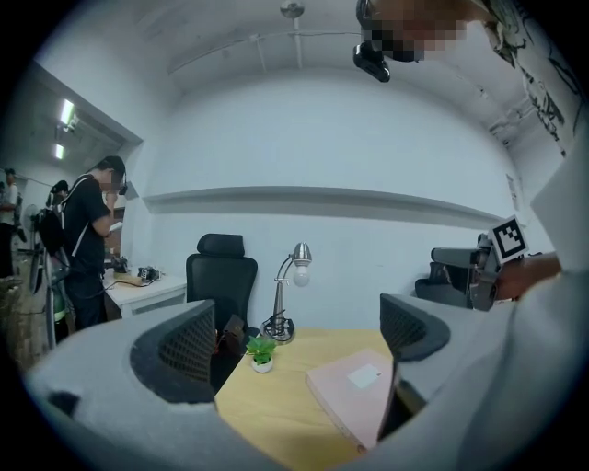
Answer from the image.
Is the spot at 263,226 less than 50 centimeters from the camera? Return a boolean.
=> False
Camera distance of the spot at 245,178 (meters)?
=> 0.88 meters.
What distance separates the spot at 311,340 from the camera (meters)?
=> 0.48 meters.
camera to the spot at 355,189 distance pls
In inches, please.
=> 33 inches.
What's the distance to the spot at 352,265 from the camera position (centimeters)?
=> 92 centimeters.
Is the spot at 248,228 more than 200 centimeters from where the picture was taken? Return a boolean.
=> False
